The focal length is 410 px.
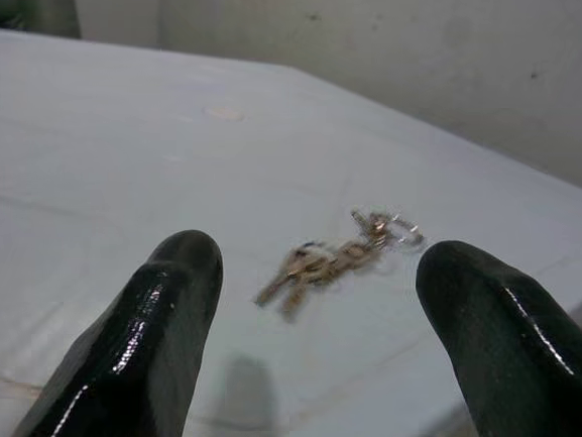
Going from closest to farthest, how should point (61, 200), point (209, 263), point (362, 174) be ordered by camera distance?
point (209, 263)
point (61, 200)
point (362, 174)

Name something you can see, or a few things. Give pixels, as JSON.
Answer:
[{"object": "chain", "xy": [336, 260]}]

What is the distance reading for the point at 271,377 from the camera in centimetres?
16.8

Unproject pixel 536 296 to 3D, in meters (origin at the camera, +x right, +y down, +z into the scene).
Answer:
(0.043, 0.013, 0.070)

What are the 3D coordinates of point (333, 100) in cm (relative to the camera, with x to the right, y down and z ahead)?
(7.9, -21.9, 76.0)

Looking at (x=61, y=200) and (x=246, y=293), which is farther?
(x=61, y=200)

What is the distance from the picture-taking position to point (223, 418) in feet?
0.484

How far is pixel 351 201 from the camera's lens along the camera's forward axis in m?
0.334

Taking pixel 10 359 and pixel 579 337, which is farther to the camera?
pixel 10 359

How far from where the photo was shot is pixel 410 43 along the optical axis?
0.892 meters

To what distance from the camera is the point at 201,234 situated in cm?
10.1

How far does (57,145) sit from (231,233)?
6.90 inches

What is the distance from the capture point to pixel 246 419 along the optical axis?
149 mm

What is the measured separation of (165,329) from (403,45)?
37.91 inches

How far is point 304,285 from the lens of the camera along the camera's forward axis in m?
0.227

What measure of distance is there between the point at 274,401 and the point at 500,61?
90.0 centimetres

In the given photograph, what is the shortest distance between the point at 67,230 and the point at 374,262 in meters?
0.182

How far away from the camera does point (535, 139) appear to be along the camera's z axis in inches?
33.38
